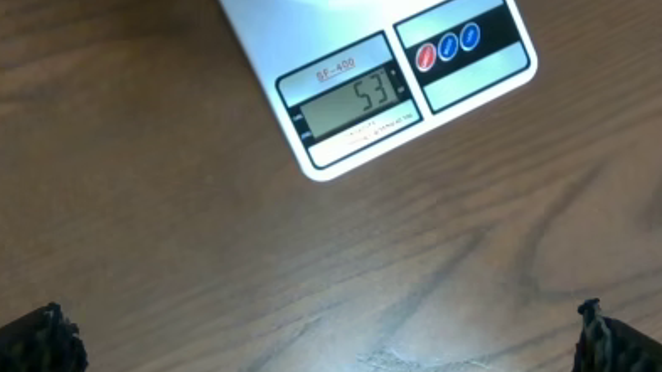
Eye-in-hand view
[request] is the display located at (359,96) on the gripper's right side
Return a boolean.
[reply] true
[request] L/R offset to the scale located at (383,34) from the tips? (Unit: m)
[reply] right: 0.027 m
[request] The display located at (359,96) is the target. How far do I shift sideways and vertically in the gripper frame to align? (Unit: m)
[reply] right: 0.014 m and down: 0.032 m
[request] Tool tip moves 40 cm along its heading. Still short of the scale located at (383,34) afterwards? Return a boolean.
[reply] false
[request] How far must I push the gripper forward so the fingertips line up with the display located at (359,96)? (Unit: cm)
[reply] 21.5 cm
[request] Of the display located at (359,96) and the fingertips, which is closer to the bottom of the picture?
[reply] the fingertips
